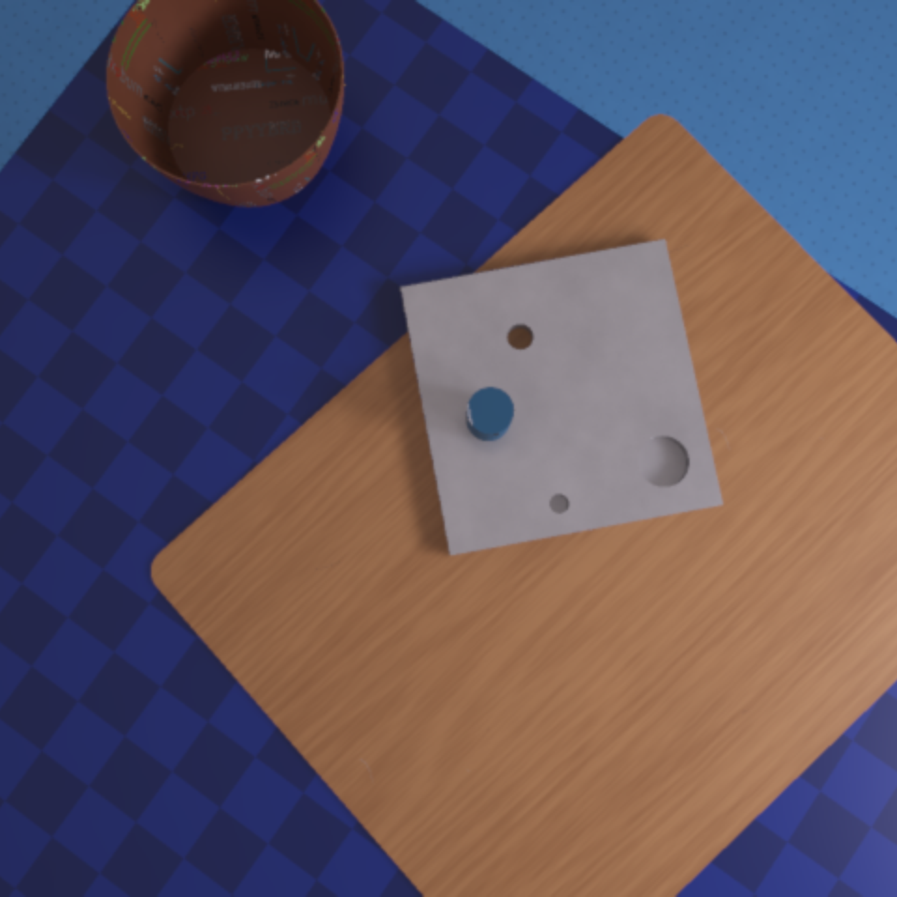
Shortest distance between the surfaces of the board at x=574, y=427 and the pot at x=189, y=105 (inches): 4
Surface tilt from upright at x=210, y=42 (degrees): 17
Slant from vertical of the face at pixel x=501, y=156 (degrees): 90
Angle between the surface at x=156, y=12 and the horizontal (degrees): 82
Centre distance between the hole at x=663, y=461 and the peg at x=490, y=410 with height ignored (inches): 5
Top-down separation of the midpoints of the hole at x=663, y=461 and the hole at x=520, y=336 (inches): 5
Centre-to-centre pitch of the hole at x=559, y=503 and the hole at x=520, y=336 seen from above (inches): 5
